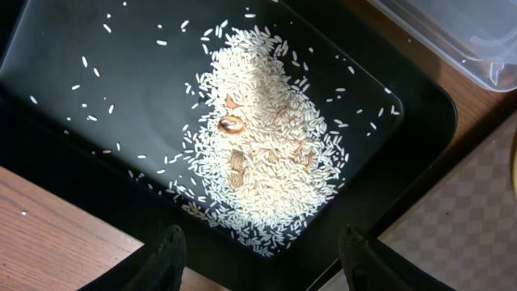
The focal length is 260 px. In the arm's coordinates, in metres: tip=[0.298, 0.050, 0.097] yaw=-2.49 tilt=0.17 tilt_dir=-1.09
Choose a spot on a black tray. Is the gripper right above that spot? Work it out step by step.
Black tray: at (85, 178)
Spot straight below the gripper: (255, 152)
Gap right in the picture ~ -0.119 m
Gap up in the picture ~ -0.015 m
Picture right, in the arm's axes = (cos(yaw), sin(yaw)) = (cos(-2.49), sin(-2.49)) = (-0.795, -0.606)
Picture up, in the arm's axes = (-sin(yaw), cos(yaw)) = (0.606, -0.795)
Move = gap right * picture right + gap up * picture up = -0.119 * (-0.795, -0.606) + (-0.015) * (0.606, -0.795) = (0.086, 0.084) m
Target = tip + move = (0.298, 0.050) + (0.086, 0.084) = (0.384, 0.134) m
Length of the move = sqrt(0.086**2 + 0.084**2) = 0.120 m
Lined up (within 0.02 m)? 0.120 >= 0.02, so no
